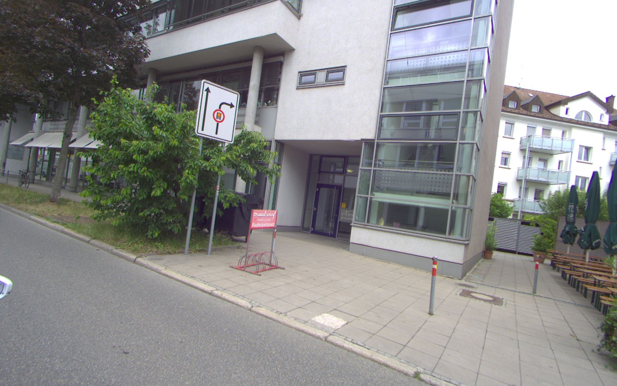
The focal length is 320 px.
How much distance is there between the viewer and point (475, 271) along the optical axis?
34.8 ft

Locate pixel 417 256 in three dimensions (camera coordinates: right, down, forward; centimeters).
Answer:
(319, 155, 940)

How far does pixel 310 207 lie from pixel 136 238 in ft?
29.6

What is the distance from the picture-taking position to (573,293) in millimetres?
8855

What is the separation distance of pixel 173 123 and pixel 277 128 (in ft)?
21.1

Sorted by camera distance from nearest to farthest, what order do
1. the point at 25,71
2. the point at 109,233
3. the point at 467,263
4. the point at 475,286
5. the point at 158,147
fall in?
the point at 158,147
the point at 109,233
the point at 475,286
the point at 467,263
the point at 25,71

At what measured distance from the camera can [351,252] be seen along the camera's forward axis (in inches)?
414

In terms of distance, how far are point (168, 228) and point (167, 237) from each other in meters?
1.06

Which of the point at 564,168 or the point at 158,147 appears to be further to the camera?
the point at 564,168

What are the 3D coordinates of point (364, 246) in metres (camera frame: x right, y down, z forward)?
(1.76, 1.39, 10.29)

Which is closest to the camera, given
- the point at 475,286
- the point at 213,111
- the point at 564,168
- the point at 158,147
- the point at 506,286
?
the point at 158,147

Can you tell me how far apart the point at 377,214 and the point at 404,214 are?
3.38m

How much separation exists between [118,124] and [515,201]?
36537 millimetres

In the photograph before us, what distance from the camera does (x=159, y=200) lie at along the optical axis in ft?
24.3

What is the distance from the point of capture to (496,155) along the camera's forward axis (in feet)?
52.1

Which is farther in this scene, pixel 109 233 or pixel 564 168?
pixel 564 168

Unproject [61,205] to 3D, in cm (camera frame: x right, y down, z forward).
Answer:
(-935, 13, 1195)

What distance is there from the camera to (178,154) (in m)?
6.59

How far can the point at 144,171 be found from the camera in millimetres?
6557

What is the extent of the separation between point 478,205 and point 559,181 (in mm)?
28192

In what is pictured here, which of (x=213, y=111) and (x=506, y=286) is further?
(x=506, y=286)

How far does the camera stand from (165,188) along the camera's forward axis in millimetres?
6752

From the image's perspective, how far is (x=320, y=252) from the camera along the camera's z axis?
9.84m
